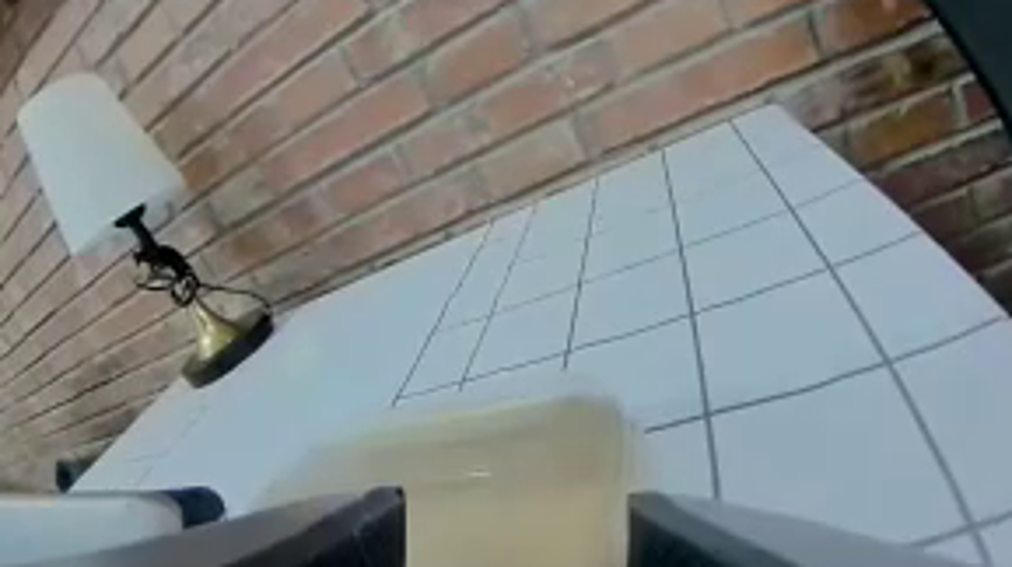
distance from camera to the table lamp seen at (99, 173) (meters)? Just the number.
0.492
